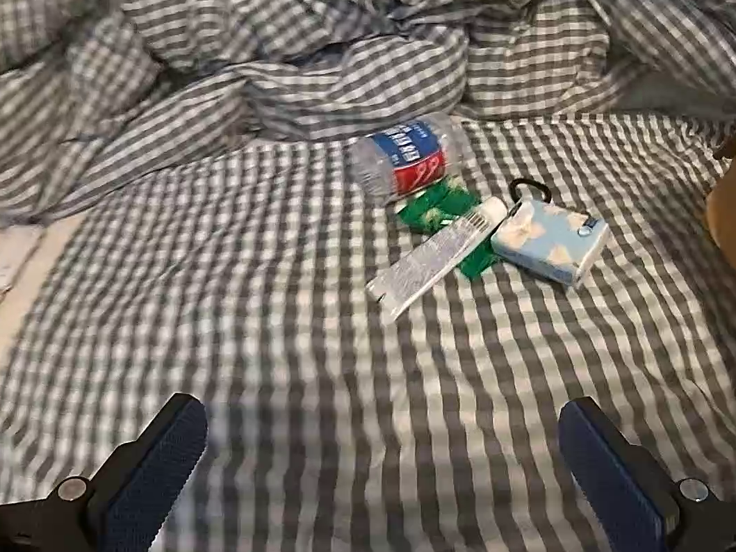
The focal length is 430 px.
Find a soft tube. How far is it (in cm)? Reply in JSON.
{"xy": [433, 260], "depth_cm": 29.1}
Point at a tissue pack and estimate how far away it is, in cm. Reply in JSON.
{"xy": [551, 239], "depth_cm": 27.3}
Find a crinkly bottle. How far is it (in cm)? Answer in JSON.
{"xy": [409, 156], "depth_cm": 33.6}
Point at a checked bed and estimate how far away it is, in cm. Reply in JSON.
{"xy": [329, 357], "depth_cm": 25.8}
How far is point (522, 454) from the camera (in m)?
0.203
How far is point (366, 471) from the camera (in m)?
0.206
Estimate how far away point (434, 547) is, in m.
0.169
